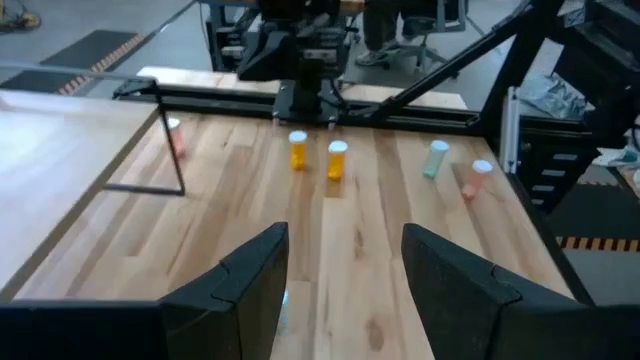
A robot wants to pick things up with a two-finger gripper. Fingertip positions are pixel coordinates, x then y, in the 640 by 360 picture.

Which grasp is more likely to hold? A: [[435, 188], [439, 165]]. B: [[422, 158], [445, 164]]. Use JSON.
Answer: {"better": "B", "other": "finger_hits_object"}

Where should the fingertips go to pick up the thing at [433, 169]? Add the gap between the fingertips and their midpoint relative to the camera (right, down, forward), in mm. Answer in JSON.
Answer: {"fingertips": [[418, 155], [449, 163]], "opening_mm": 51, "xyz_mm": [185, -39, 535]}

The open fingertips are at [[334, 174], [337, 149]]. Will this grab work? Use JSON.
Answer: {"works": true}

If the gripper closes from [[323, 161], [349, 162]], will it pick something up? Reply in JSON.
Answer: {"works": true}

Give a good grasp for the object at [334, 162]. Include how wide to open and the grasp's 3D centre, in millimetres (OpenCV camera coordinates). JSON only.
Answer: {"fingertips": [[321, 159], [351, 163]], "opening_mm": 47, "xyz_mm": [23, -34, 512]}

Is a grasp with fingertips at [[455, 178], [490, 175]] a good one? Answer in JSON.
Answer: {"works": true}

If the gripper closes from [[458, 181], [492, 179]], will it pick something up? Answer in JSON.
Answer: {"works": true}

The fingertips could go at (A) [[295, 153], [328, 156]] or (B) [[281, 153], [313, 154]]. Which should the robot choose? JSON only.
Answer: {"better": "B", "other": "finger_hits_object"}

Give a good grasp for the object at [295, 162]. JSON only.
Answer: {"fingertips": [[283, 151], [311, 152]]}

